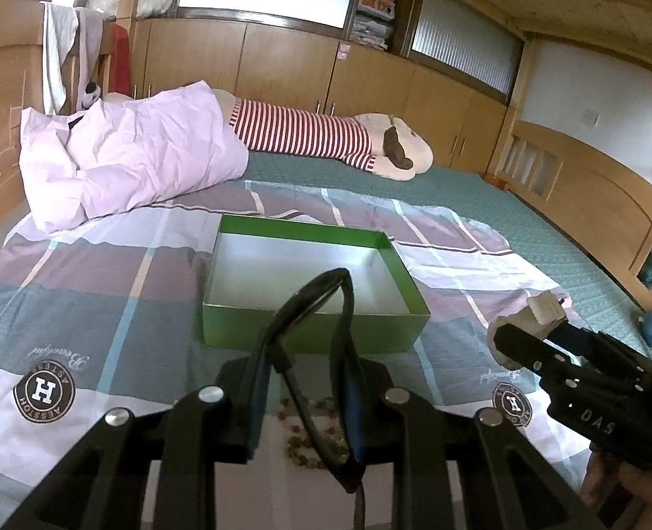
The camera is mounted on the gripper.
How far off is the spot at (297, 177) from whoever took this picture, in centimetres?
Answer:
87.3
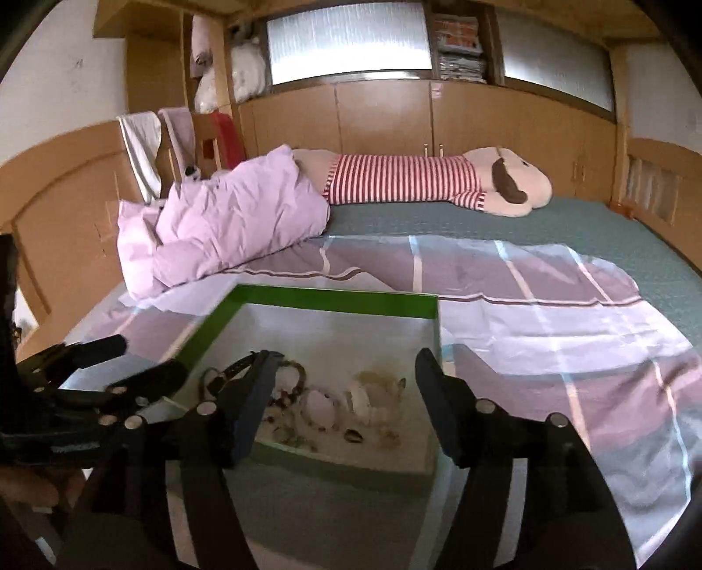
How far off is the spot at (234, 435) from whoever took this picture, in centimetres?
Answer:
6.7
